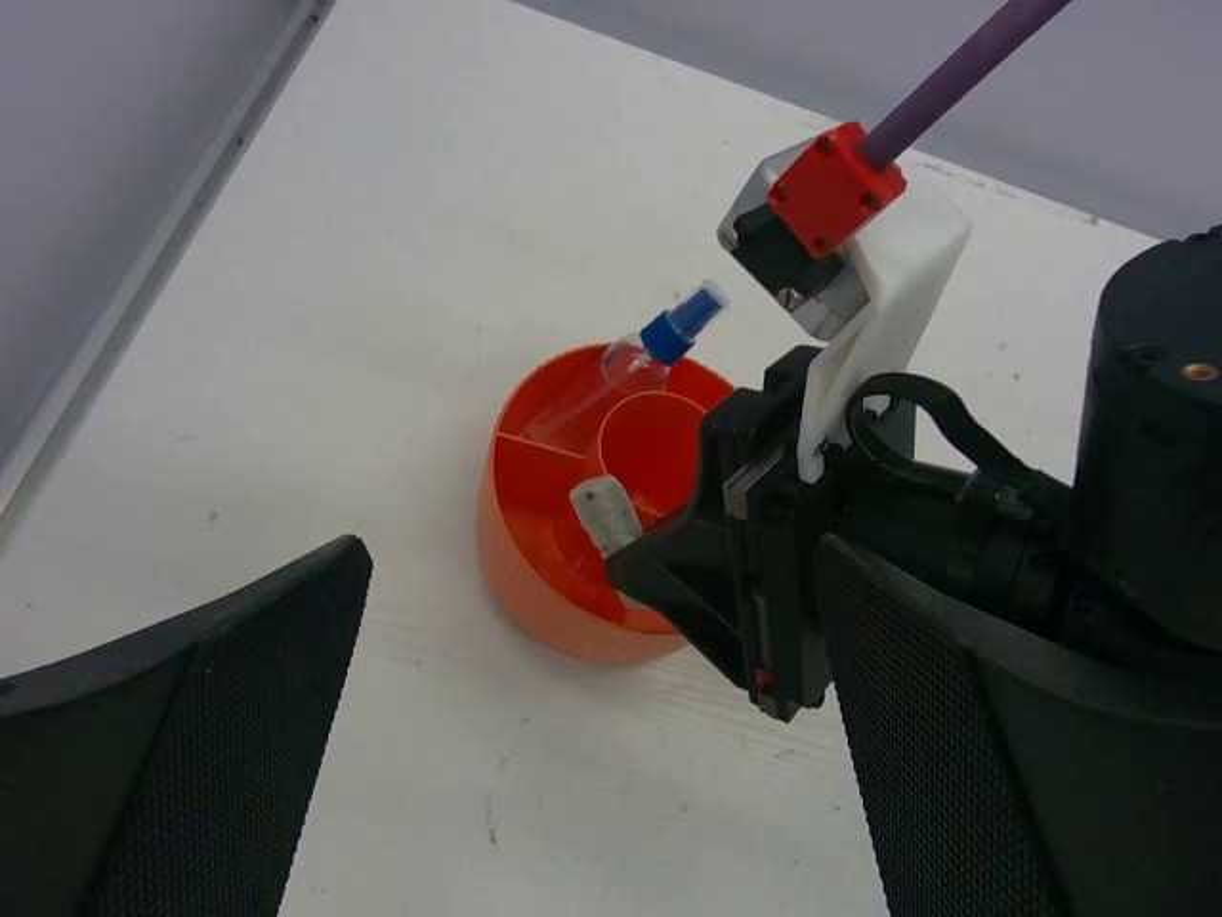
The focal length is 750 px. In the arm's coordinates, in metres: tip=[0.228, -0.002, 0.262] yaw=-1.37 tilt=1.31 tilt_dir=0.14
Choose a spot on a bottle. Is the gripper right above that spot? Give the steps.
Bottle: at (638, 362)
Going straight down, the gripper lands at: (489, 735)
Error right in the picture ≈ 0.051 m
Error up in the picture ≈ 0.158 m
Picture right, in the arm's axes = (cos(yaw), sin(yaw)) = (cos(-1.37), sin(-1.37)) = (0.199, -0.980)
Picture up, in the arm's axes = (-sin(yaw), cos(yaw)) = (0.980, 0.199)
Move = error right · picture right + error up · picture up = 0.051 · (0.199, -0.980) + 0.158 · (0.980, 0.199) = (0.165, -0.019) m
Goal = tip + move = (0.228, -0.002) + (0.165, -0.019) = (0.393, -0.021) m
Length of the move = √(0.165² + (-0.019)²) = 0.166 m
Lined up (within 0.02 m)? 0.166 ≥ 0.02, so no
